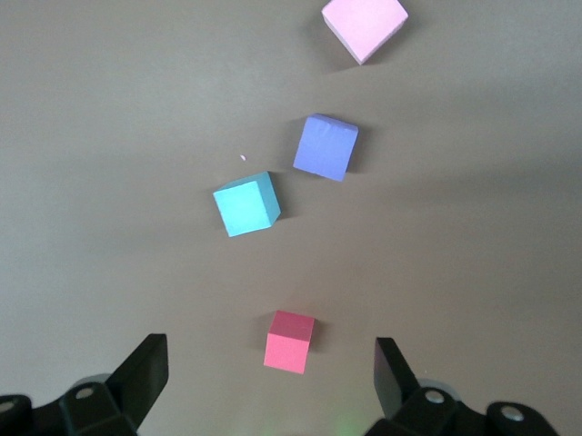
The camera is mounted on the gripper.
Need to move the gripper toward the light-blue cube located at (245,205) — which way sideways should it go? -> left
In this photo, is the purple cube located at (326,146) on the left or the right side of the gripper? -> right
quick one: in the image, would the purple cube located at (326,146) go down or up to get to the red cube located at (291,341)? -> down
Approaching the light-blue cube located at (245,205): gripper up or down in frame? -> up
